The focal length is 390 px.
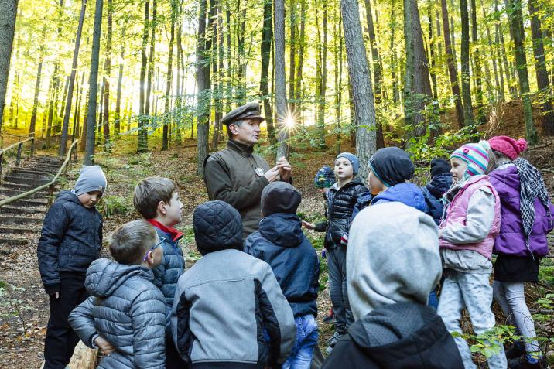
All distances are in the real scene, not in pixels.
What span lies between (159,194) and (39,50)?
26.9 meters

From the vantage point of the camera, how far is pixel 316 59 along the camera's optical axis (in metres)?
24.0

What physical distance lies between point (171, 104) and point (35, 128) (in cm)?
2257

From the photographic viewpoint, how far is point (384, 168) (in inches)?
123

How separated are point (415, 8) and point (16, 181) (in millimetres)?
13369

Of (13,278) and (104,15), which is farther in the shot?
(104,15)

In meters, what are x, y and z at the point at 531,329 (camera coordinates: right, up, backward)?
(2.15, -1.22, -3.26)

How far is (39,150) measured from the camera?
84.3 ft

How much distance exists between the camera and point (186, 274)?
227cm

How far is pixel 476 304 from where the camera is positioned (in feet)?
10.0

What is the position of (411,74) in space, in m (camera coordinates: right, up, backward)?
(3.29, 2.69, -9.48)

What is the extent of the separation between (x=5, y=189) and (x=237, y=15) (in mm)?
10165

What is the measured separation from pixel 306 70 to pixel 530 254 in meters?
26.8

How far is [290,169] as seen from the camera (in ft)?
11.2

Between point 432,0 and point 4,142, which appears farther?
point 4,142

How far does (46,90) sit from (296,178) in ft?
78.5

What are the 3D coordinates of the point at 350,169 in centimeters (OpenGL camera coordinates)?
(81, 17, -425)

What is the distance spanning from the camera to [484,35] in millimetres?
30578

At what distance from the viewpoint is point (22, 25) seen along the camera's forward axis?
85.9ft

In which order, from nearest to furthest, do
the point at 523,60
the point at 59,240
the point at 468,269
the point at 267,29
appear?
the point at 468,269 < the point at 59,240 < the point at 523,60 < the point at 267,29

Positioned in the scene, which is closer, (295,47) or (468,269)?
(468,269)

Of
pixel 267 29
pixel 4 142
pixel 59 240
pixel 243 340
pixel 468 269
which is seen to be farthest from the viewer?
pixel 4 142

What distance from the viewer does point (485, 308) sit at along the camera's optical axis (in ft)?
9.93
